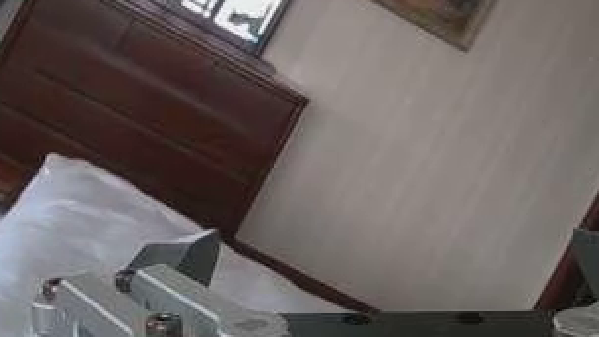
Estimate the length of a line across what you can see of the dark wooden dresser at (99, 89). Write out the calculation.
Physical span ≈ 113.1 cm
Opposite edges: (5, 42), (267, 173)
Span in pixels = √((267 − 5)² + (173 − 42)²) = 293 px
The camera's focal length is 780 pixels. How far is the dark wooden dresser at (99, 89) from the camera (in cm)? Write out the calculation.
Depth = focal length × physical span / span in pixels = 780 × 113.1 / 293 = 301.1 cm
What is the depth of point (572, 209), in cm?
388.4
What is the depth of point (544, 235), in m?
3.873
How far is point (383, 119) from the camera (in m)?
3.698
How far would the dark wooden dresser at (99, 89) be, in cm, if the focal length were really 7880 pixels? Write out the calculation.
Depth = focal length × physical span / span in pixels = 7880 × 113.1 / 293 = 3041.7 cm
